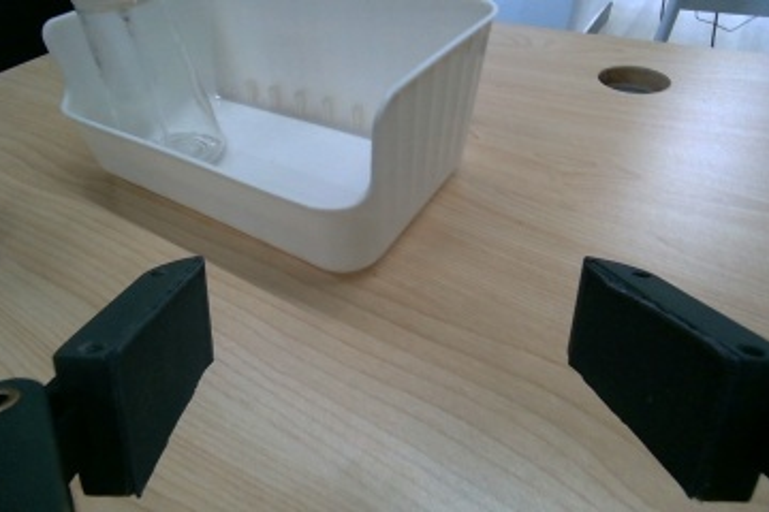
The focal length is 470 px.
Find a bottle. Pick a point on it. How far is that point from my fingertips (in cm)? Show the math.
Where the fingertips would meet: pixel (386, 282), depth: about 11.2 cm
Bottle: pixel (163, 112), depth: about 27.4 cm
Ahead = object depth - fingertip depth = 27.4 - 11.2 = 16.2 cm
Right of the fingertips: about -11.9 cm
Down from the fingertips: about -9.2 cm
Straight-line distance = sqrt(ahead^2 + right^2 + down^2) = sqrt(16.2^2 + (-11.9)^2 + (-9.2)^2) = 22.1 cm
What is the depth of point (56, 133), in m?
0.364
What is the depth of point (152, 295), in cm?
7.9
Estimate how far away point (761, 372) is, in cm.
6.1
